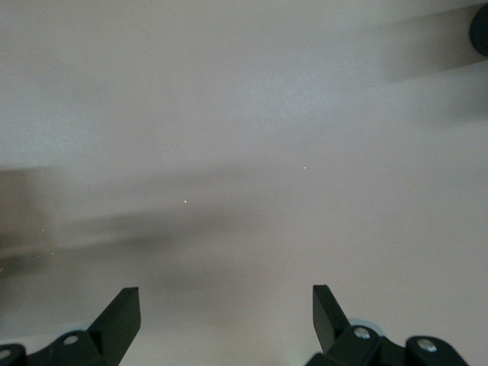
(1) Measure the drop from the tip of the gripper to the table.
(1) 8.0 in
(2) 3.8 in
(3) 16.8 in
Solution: 3
